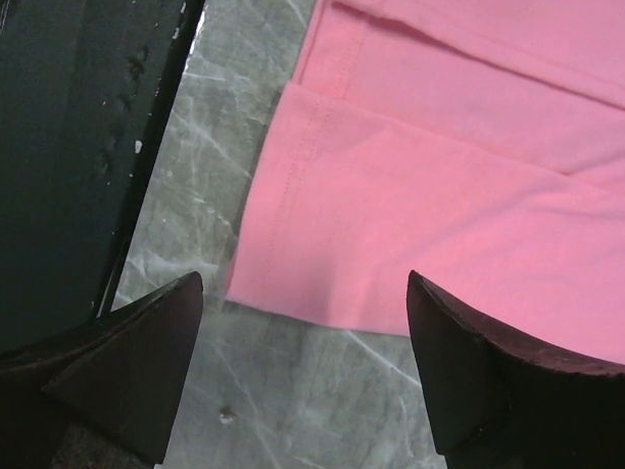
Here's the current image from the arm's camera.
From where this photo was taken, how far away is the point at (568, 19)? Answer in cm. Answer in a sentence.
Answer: The camera is 20.8 centimetres from the point at (568, 19).
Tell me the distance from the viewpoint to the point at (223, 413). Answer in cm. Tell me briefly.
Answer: Somewhere near 21.9 centimetres.
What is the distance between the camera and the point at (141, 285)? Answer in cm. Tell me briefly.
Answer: 19.6 centimetres.
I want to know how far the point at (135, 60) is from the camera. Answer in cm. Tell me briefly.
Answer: Approximately 17.2 centimetres.
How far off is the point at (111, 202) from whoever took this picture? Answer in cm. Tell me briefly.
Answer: Looks like 18.4 centimetres.
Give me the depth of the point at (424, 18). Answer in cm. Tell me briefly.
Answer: 19.3 centimetres or so.
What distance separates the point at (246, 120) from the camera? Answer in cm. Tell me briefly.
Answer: Roughly 18.9 centimetres from the viewpoint.
